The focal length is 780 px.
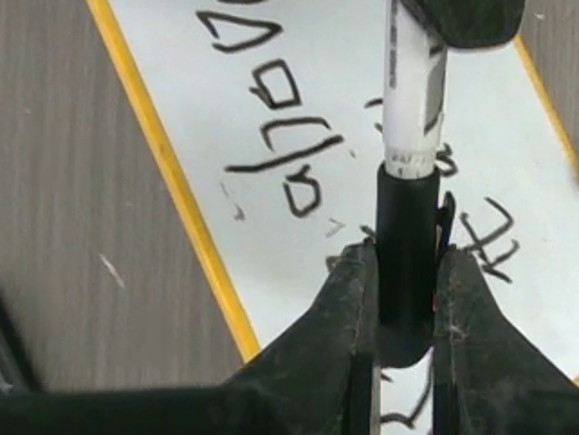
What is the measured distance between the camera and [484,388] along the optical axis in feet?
0.260

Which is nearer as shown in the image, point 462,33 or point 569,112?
point 462,33

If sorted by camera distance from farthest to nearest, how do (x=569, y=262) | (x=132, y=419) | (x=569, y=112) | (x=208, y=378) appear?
(x=208, y=378) > (x=569, y=112) > (x=569, y=262) > (x=132, y=419)

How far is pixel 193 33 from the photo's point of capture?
29.9 centimetres

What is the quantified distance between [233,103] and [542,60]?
199mm

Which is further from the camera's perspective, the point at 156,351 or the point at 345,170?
the point at 156,351

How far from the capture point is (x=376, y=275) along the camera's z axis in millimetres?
130

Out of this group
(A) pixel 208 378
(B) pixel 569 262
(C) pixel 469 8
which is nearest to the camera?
(C) pixel 469 8

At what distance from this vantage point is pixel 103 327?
50.1 cm

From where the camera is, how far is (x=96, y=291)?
501 mm

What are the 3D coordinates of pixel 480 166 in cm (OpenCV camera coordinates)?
(8.9, -2.3, 35.3)

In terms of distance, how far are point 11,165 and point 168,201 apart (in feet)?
0.349

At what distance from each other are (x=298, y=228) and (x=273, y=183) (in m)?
0.019

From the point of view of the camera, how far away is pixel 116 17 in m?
0.286

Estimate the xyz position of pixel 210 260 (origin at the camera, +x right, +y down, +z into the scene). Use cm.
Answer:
(-2.6, 1.4, 27.7)

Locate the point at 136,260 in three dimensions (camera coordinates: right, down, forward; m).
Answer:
(-0.089, 0.025, 0.492)

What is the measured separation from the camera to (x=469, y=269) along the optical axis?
12.6 centimetres

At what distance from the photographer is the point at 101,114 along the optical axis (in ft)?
1.623

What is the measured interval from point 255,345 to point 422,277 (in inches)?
5.63

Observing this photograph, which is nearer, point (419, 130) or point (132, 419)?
point (132, 419)

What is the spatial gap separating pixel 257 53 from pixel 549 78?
18.4 centimetres

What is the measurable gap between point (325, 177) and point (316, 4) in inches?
3.10

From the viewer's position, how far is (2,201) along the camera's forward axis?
1.698ft
